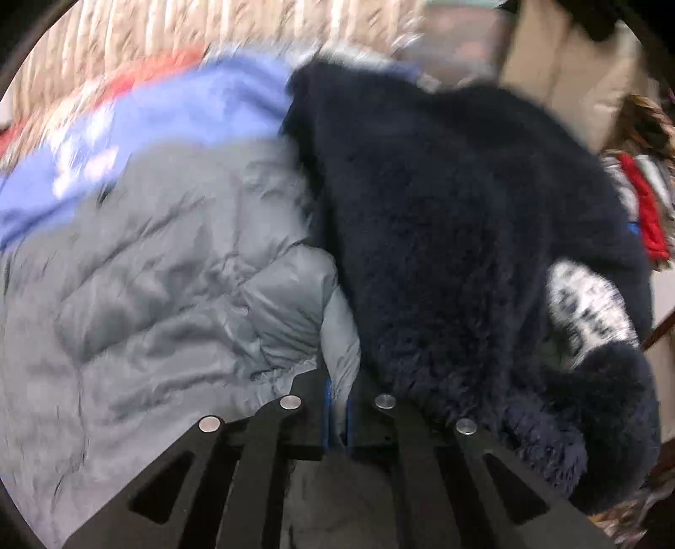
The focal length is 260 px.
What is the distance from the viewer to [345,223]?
0.401ft

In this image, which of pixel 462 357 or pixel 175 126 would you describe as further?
pixel 175 126

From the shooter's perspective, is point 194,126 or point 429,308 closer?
point 429,308

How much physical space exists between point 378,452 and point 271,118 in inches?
16.10

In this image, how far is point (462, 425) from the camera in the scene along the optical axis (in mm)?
63

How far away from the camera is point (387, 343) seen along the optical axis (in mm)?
97

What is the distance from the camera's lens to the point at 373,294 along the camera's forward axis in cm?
10.6

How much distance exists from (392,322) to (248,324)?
0.093 m

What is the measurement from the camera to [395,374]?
0.091 m

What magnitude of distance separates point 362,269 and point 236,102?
38.3 cm

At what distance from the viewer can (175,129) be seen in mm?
301

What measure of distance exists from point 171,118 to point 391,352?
471 mm

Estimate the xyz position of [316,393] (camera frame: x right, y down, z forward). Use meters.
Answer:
(-0.007, 0.035, 0.083)

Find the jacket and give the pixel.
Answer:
(160, 295)

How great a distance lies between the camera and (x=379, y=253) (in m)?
0.108

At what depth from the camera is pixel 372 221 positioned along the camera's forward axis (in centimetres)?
11.3

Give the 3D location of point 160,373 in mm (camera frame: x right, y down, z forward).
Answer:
(-117, 55, 137)

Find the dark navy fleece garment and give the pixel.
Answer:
(464, 220)

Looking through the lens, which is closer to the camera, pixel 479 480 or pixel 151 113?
pixel 479 480
